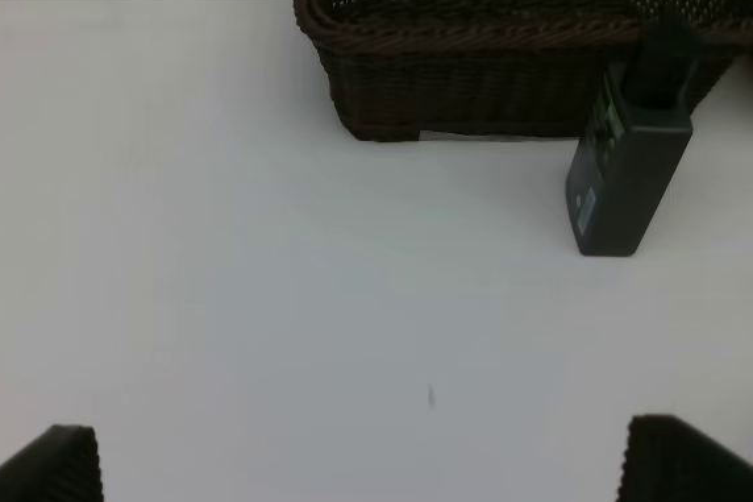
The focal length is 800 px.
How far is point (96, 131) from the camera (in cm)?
53.9
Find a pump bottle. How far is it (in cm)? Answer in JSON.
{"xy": [628, 167], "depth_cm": 42.0}
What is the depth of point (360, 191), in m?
0.510
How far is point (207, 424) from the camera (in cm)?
40.2
